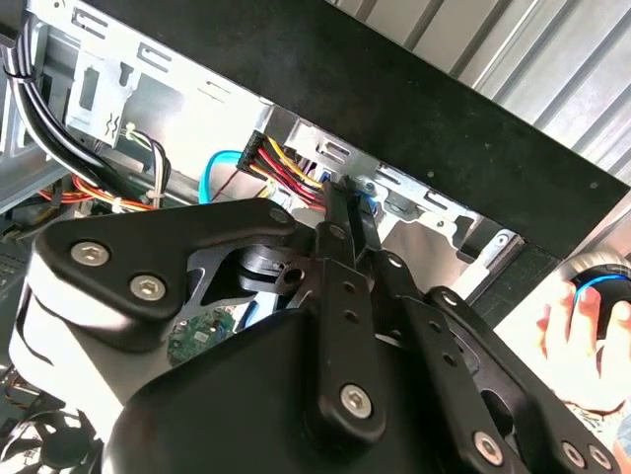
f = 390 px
Which of the surface at <499, 376> and the surface at <459, 127> is the camera farther from? surface at <459, 127>
Which of the surface at <112, 160> and the surface at <401, 414> is the camera farther from? surface at <112, 160>
Which of the surface at <242, 235> and the surface at <394, 274> is the camera farther from? surface at <394, 274>
From this vantage point, how far off is the surface at <112, 322>? (in cm) Digits only. 6.9
Any idea how far the surface at <394, 274> is from the surface at <499, 376>? (in cm) Digits only. 4.1
Now find how far the surface at <242, 235> is from the surface at <459, 127>. (in cm) Digits only. 8.3
